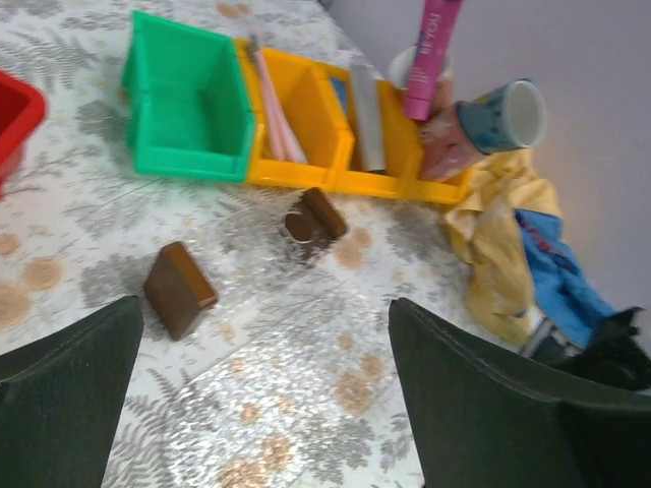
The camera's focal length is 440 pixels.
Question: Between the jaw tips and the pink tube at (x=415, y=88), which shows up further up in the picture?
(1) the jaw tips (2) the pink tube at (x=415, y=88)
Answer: 2

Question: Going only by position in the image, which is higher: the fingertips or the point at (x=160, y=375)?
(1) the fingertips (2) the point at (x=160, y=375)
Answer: 1

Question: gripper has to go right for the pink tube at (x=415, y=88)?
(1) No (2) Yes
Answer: 2

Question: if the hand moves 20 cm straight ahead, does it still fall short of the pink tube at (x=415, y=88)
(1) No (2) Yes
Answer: 2

